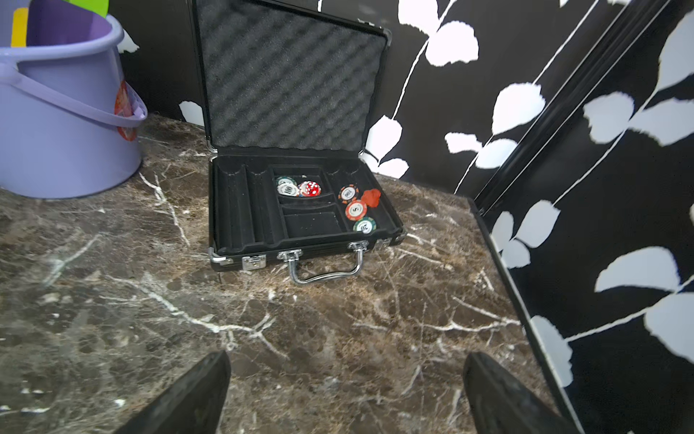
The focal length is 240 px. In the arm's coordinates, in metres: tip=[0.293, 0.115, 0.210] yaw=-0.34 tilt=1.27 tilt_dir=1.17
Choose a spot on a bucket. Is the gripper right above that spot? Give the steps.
Bucket: at (73, 113)
Going straight down, the gripper lands: below the image
Offset right in the image ≈ -0.297 m
Offset up in the image ≈ 0.237 m
Image right, in the arm's axes = (cos(yaw), sin(yaw)) = (cos(-0.34), sin(-0.34)) = (0.943, -0.333)
Image up, in the arm's axes = (-sin(yaw), cos(yaw)) = (0.333, 0.943)
Move = offset right · image right + offset up · image up = -0.297 · (0.943, -0.333) + 0.237 · (0.333, 0.943) = (-0.201, 0.322) m
Target = tip + move = (0.293, 0.115) + (-0.201, 0.322) = (0.092, 0.437) m
Length of the move = √((-0.201)² + 0.322²) = 0.380 m
Lined up (within 0.02 m)? 0.380 ≥ 0.02, so no
